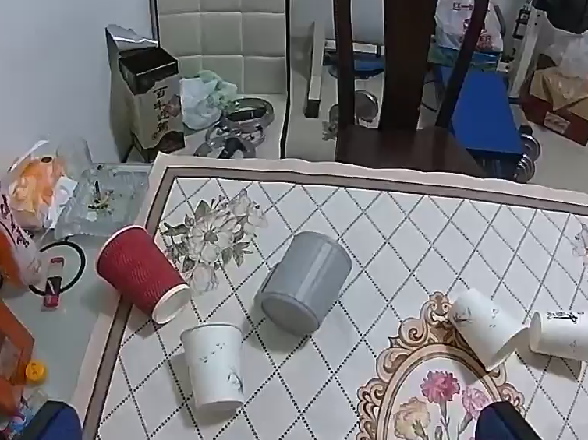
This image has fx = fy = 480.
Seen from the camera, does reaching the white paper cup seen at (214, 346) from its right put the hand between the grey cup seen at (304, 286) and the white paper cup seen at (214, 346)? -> Yes.
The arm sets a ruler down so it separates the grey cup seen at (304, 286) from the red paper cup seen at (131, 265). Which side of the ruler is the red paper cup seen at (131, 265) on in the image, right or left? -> Left.
